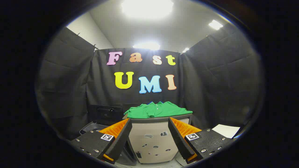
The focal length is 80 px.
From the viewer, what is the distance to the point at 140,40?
233.5cm

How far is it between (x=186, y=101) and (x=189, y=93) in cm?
15.2

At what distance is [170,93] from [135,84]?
1.943 feet

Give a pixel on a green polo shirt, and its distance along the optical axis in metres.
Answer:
(158, 110), 0.477 metres

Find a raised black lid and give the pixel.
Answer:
(104,114)

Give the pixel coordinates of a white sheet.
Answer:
(226, 130)

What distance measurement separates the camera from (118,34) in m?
1.865

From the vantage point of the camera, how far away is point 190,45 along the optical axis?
2439 mm

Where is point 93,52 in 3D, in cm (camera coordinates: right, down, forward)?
(-117.4, -79.4, 104.0)

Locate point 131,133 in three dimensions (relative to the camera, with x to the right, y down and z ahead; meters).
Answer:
(-0.114, 0.296, 0.336)

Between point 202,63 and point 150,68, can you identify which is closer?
point 202,63

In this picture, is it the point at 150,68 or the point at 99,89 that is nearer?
the point at 99,89

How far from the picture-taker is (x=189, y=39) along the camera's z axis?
212.8 cm

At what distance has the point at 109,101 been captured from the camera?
1.030 meters

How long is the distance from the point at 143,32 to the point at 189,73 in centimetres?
216.8

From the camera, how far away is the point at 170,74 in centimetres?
127.2

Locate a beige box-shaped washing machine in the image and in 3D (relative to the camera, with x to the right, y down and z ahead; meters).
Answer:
(152, 139), at (0.006, 0.354, 0.345)

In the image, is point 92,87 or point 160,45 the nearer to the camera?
point 92,87

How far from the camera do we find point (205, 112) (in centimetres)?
79.6

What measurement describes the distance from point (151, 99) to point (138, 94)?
22.3 centimetres

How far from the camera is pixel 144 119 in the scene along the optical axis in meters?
0.358
